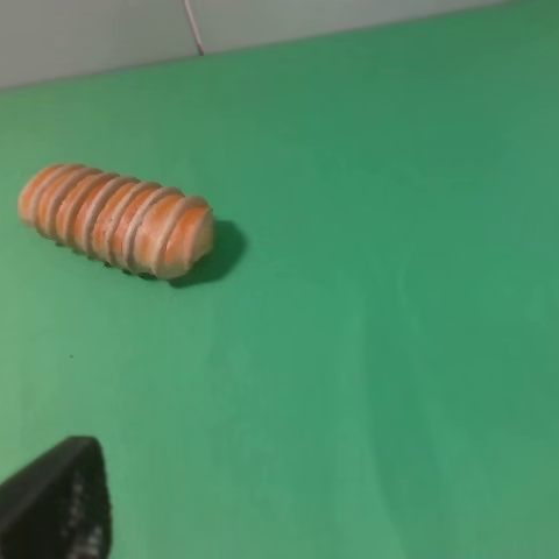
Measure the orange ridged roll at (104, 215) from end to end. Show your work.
Physical size ≈ 13.9 cm
Opposite edges: (22, 191), (211, 248)
Size in pixels = √((211 - 22)² + (248 - 191)²) = 197 px
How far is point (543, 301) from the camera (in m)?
0.422
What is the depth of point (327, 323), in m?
0.429
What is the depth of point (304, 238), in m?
0.477
